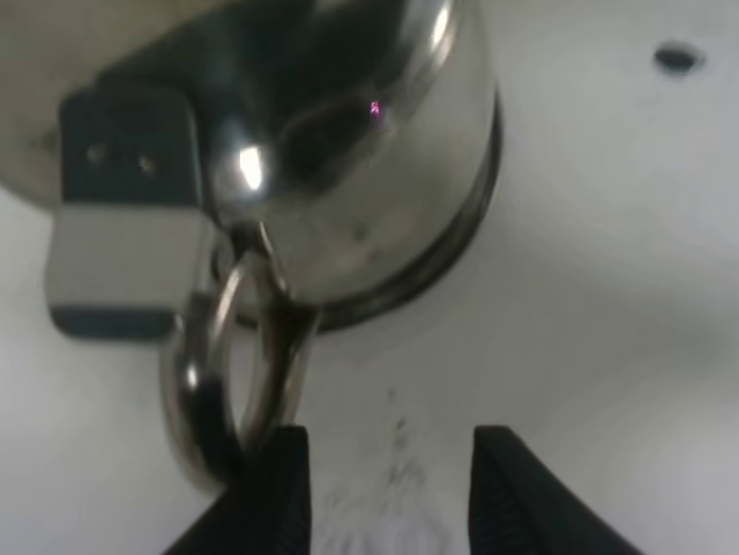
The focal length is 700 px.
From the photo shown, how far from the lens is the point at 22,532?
0.594 feet

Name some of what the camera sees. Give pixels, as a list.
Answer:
- teapot (346, 150)

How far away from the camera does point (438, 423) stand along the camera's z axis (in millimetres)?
181

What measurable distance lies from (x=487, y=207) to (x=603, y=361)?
0.05 meters

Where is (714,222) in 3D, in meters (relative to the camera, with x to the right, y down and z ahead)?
(0.090, -0.013, 0.184)

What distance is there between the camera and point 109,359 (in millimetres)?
190

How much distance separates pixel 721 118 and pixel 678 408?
0.256 ft

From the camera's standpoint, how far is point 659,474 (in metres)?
0.17

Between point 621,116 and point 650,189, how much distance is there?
0.02 m

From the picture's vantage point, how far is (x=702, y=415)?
0.568ft

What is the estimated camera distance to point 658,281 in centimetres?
18.3

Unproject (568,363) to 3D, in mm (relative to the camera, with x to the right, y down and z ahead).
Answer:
(51, 24, 181)

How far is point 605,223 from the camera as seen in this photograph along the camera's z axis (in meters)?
0.19

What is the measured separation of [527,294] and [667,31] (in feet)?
0.28

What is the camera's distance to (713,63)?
19.3 cm
